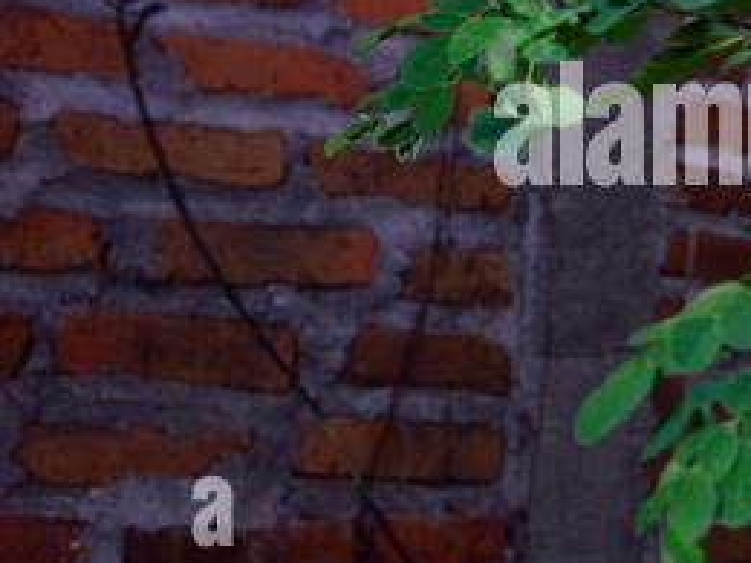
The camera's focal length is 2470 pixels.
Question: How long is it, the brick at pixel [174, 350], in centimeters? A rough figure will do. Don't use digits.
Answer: twenty centimetres

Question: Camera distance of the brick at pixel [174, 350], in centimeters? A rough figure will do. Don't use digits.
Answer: two hundred thirteen centimetres

